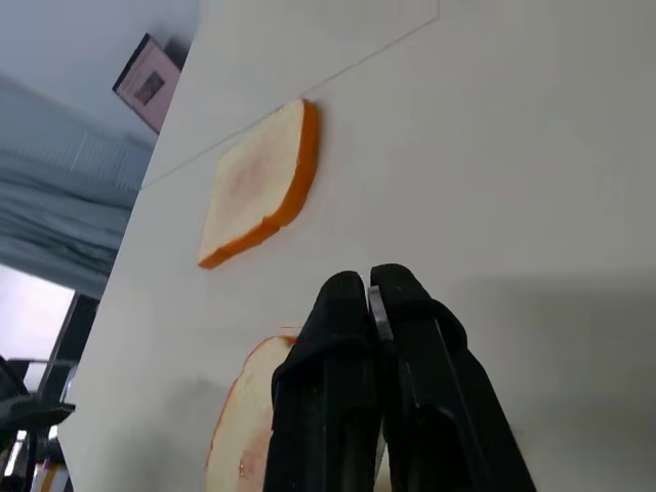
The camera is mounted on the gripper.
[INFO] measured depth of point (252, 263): 28 centimetres
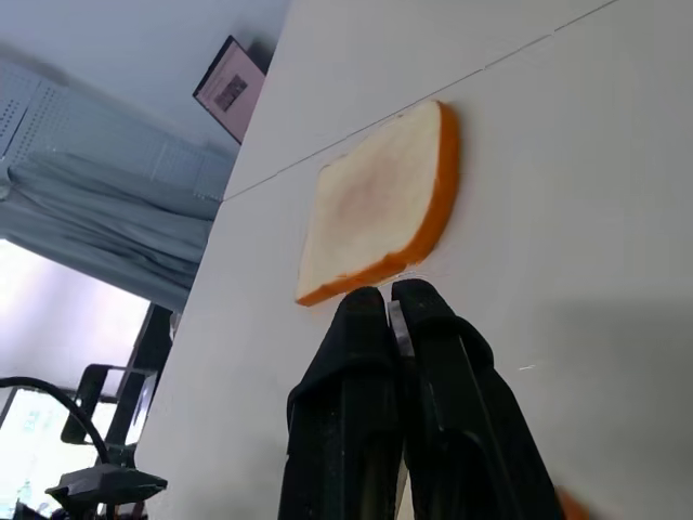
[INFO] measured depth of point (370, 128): 32 centimetres
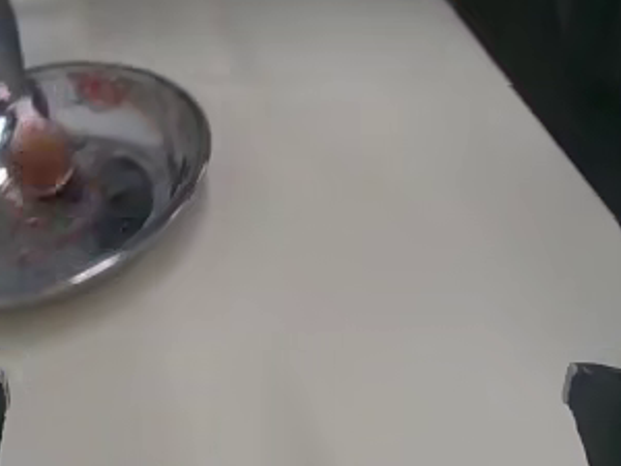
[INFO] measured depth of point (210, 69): 38 centimetres
